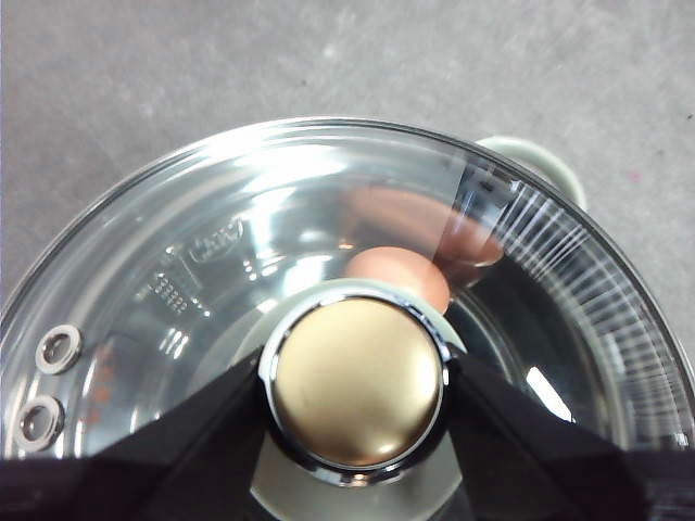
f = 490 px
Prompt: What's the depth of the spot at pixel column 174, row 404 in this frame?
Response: 0.215 meters

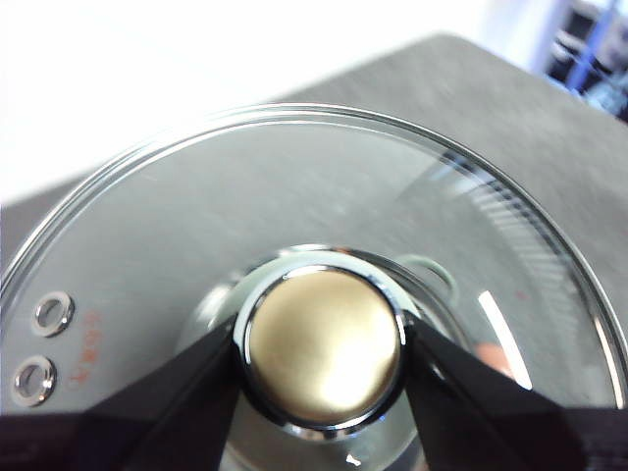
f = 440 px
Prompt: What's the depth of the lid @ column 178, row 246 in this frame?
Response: 0.573 meters

